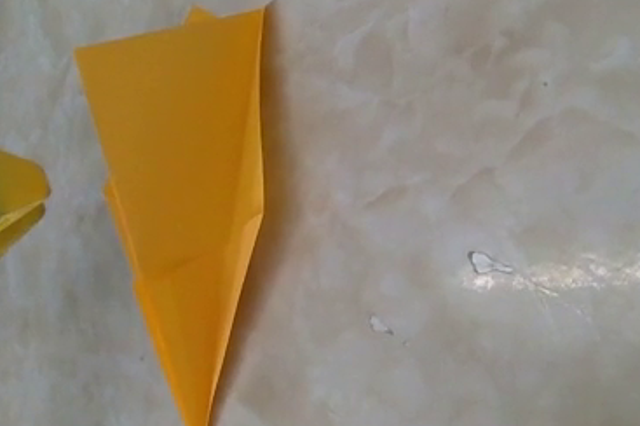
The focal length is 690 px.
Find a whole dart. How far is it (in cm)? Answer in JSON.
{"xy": [183, 208], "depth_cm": 29.7}
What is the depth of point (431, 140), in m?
0.238
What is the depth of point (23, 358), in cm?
48.3
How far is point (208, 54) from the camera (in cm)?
29.4
